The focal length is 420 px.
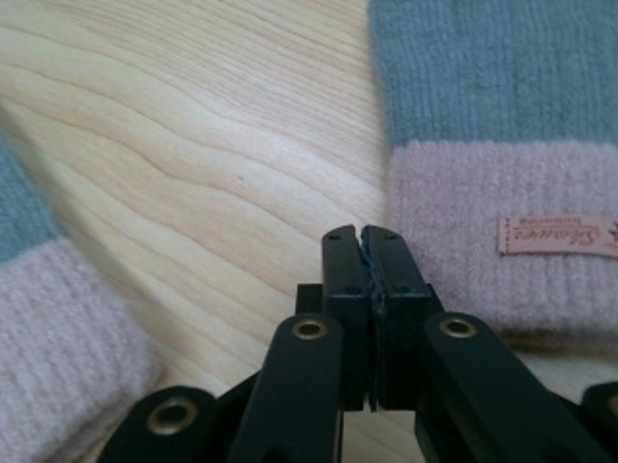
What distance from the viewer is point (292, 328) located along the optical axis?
0.230ft

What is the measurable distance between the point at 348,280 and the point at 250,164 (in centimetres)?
7.1

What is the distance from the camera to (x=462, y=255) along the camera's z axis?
9.6cm

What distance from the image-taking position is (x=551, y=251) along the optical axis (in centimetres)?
10.7

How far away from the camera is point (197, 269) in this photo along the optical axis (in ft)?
0.416

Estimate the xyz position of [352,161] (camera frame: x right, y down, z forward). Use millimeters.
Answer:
(14, -23, 135)

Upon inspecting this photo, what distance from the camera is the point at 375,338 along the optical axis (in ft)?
0.254

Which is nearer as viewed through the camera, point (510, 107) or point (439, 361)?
point (439, 361)

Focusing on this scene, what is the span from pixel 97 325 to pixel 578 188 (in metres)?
0.136

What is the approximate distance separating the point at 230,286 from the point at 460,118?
0.087 metres

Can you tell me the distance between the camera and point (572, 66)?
0.430ft

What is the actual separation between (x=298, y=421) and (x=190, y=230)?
91 mm

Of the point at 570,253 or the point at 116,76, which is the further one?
the point at 116,76

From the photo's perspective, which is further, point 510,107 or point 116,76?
point 116,76

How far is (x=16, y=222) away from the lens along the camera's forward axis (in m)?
0.128

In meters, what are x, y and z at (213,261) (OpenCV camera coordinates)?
(-0.028, 0.009, 0.127)

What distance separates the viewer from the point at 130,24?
0.548ft
